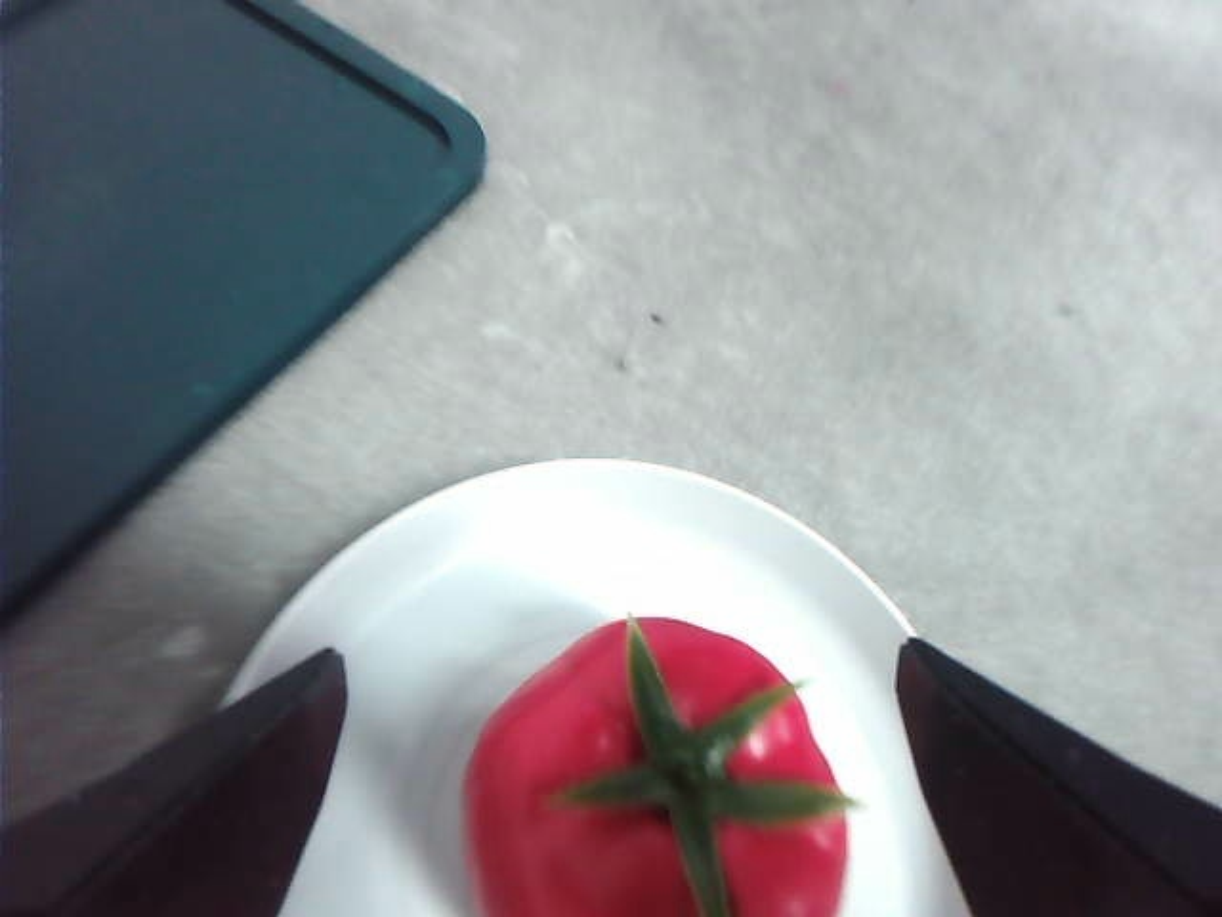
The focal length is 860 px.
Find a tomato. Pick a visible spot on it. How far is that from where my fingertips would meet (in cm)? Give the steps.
Where the fingertips would meet: at (632, 667), depth ≈ 12.3 cm
Tomato: at (652, 778), depth ≈ 15.9 cm
Ahead = object depth − fingertip depth = 15.9 − 12.3 = 3.6 cm
Right of the fingertips ≈ 0.4 cm
Down from the fingertips ≈ 2.9 cm
Total distance = √(ahead² + right² + down²) = √(3.6² + 0.4² + 2.9²) = 4.6 cm
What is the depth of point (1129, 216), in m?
0.378
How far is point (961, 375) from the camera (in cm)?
31.2
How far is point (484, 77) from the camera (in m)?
0.332
